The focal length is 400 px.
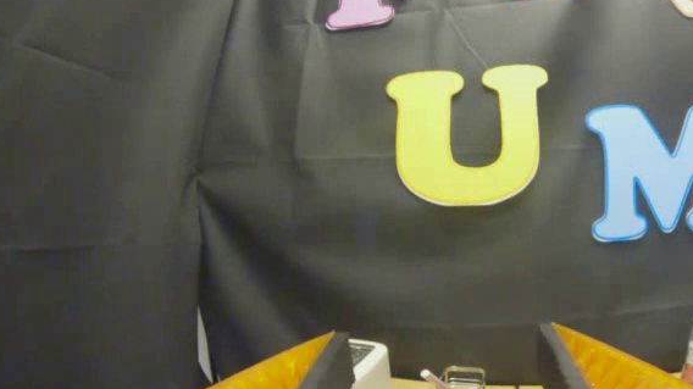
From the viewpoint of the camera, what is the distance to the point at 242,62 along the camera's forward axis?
1048 mm

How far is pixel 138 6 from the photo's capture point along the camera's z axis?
31.60 inches

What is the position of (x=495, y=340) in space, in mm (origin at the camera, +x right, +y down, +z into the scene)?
(299, 363, 736)

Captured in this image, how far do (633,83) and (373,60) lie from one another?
626mm

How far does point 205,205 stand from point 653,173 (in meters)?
1.08

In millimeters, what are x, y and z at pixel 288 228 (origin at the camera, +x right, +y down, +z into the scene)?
(-141, 93, 929)

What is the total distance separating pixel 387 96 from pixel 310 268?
48.9 centimetres

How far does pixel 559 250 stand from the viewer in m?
0.70

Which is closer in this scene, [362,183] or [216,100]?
[362,183]

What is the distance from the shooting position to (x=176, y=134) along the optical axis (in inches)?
37.33

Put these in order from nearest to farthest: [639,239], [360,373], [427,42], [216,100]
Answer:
[360,373], [639,239], [427,42], [216,100]

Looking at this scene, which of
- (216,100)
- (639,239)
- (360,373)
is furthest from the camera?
(216,100)

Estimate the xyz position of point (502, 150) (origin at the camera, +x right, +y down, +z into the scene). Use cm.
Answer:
(32.3, -10.3, 76.2)

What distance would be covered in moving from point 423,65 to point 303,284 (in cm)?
65.5

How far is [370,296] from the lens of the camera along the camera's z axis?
84.6 cm

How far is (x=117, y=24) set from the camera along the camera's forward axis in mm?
757

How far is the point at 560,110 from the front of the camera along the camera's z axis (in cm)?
71.9

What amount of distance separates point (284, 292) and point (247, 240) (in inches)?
6.80

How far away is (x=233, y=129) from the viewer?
1010 mm

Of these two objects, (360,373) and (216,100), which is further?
(216,100)

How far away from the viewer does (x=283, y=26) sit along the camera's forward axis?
1033mm

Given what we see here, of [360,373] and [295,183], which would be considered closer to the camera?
[360,373]

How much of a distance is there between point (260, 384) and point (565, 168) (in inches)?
30.19
